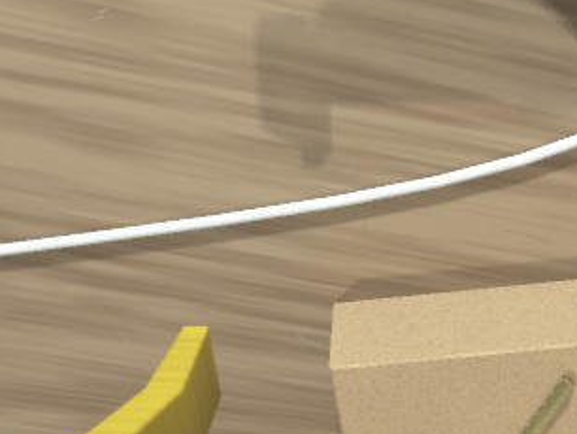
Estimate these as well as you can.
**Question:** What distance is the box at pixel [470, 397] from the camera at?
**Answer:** 20.1 cm

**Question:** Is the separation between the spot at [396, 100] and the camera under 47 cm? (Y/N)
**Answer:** Y

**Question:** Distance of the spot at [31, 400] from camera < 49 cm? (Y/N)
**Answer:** Y

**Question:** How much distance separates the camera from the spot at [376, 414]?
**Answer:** 20.8 cm

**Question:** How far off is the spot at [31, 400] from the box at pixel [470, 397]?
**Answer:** 16.3 cm

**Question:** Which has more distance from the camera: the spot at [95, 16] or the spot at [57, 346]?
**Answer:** The spot at [57, 346]

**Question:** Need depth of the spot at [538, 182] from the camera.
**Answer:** 20.6 cm

